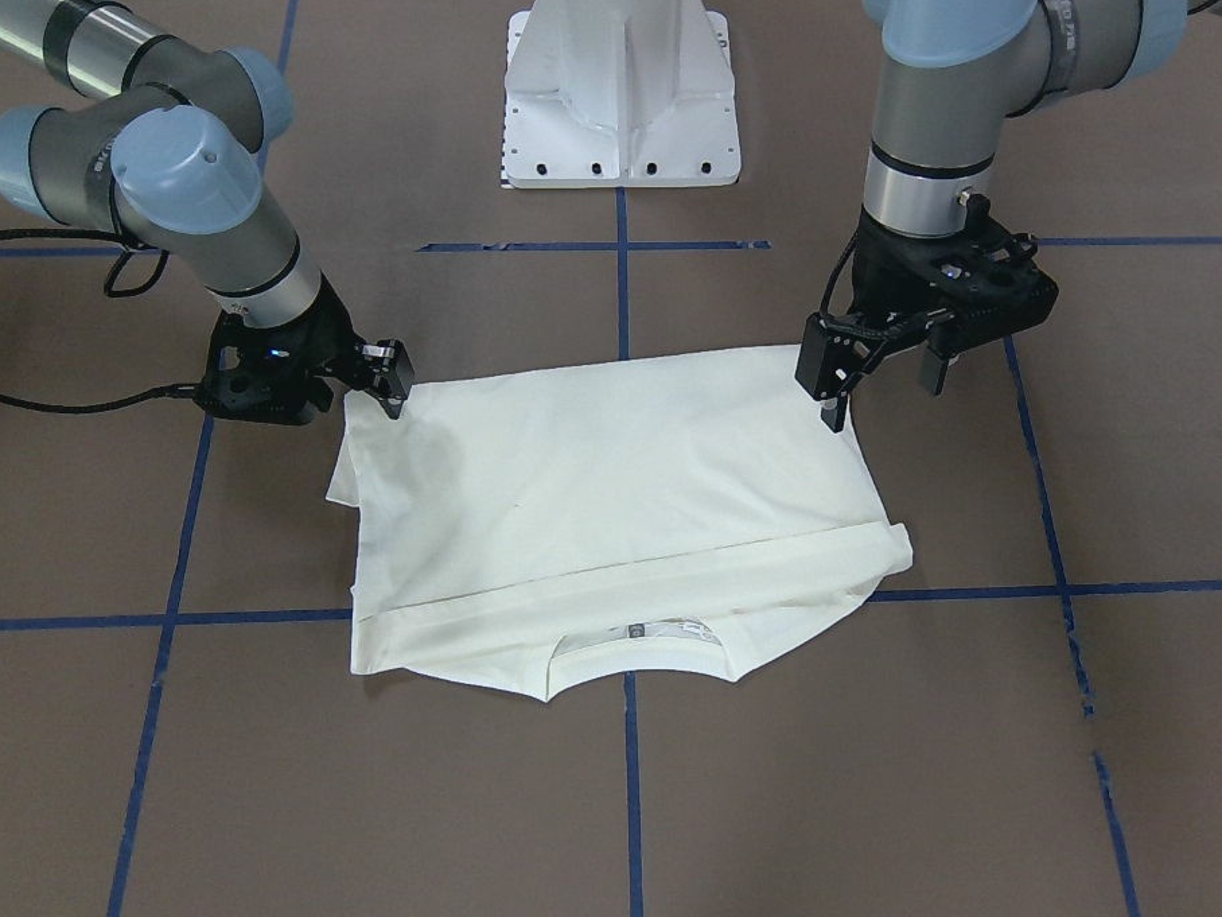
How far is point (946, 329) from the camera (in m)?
0.550
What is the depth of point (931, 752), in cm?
79.1
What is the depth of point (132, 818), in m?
0.742
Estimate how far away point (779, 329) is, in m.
0.965
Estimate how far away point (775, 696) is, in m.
0.806
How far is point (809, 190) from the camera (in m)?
1.043
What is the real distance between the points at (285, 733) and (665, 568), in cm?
34.7
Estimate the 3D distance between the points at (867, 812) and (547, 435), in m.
0.438
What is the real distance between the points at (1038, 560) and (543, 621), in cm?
46.2
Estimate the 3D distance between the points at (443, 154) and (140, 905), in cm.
77.8
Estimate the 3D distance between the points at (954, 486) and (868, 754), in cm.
27.1
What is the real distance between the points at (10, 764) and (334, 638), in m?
0.264
